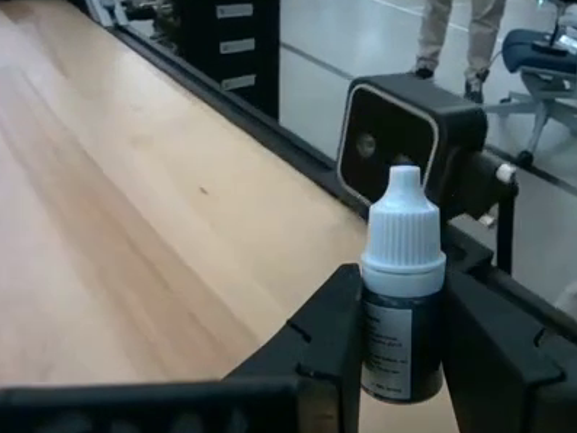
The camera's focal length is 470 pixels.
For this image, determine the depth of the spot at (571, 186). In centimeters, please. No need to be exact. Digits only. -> 176
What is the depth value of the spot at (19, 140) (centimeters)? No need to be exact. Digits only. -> 23
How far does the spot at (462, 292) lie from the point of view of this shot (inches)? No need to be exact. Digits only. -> 3
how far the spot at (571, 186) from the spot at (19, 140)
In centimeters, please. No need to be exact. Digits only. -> 199
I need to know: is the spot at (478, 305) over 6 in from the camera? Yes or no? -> No
